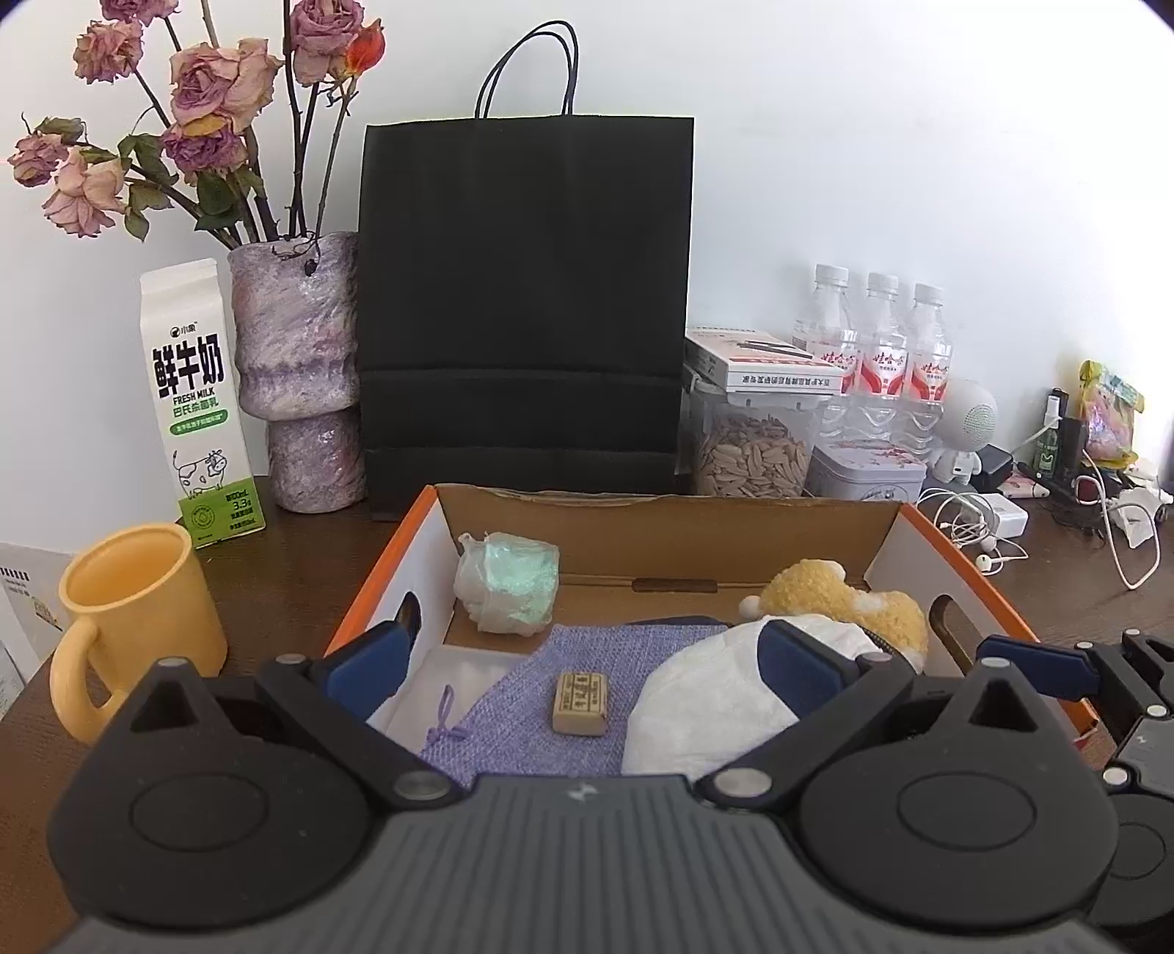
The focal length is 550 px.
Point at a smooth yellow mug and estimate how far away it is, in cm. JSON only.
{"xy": [133, 610], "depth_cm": 20.4}
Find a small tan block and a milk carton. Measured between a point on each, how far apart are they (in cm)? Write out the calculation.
Small tan block: pixel (580, 703), depth ≈ 21.7 cm
Milk carton: pixel (199, 404), depth ≈ 35.2 cm
Difference across the image ≈ 34.1 cm
Depth difference = 35.2 − 21.7 = 13.5 cm
Total distance = √(difference across the image² + depth difference²) = √(34.1² + 13.5²) = 36.7 cm
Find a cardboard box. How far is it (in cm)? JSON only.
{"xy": [661, 525], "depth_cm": 35.1}
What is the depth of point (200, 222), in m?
0.320
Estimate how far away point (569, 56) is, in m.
0.365
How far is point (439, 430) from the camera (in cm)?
42.7
